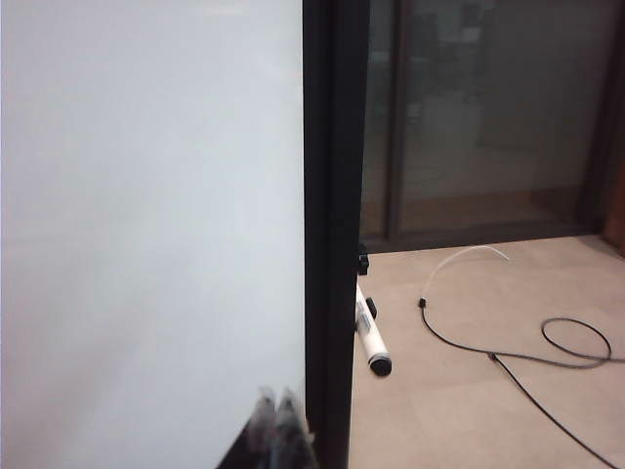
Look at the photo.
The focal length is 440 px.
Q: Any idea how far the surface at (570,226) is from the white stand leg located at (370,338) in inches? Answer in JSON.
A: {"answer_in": 94.3}
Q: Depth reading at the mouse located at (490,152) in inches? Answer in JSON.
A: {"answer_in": null}
